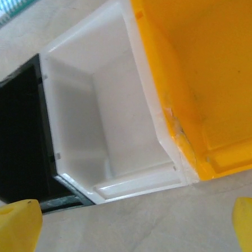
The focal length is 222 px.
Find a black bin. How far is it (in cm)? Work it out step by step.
Location: (17, 143)
Edge pixels: (0, 81), (48, 212)
Span in pixels = sqrt((48 - 0)**2 + (212 - 81)**2) = 140 px
Actual span ~ 18.1 cm
Depth = focal length * actual span / span in pixels = 222 * 18.1 / 140 = 28.7 cm
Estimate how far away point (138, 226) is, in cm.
25.6
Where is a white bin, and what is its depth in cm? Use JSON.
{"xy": [101, 114], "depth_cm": 29.4}
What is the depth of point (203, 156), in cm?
18.3
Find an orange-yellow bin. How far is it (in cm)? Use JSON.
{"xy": [225, 75], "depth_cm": 22.0}
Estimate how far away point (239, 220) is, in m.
0.088
